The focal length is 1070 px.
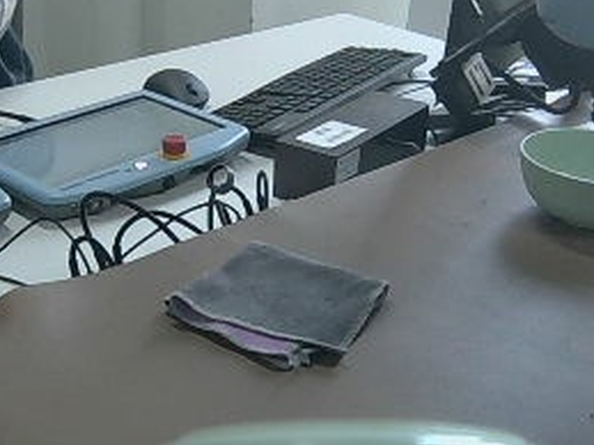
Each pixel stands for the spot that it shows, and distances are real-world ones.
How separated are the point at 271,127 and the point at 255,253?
0.519 m

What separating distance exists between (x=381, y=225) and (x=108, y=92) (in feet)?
2.256

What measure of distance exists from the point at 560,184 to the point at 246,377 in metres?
0.349

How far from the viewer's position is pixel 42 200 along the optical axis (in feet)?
3.666

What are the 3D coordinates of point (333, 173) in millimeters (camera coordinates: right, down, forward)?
(40, -54, 1174)

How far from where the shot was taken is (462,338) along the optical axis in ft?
2.490

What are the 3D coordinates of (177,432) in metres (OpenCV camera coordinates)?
(-0.072, 0.126, 0.638)

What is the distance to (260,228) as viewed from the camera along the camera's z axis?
905 mm

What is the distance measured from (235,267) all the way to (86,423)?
0.209 m

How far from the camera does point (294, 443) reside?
106 mm

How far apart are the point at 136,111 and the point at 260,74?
299 mm

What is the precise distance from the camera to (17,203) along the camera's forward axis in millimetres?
1154

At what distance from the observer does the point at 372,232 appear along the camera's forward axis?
908mm

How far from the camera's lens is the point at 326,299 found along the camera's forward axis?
777 millimetres

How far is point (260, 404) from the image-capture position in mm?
669

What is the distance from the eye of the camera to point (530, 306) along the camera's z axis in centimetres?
80.6

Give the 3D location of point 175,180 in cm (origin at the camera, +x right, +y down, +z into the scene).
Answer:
(-13.8, -4.8, 120.9)
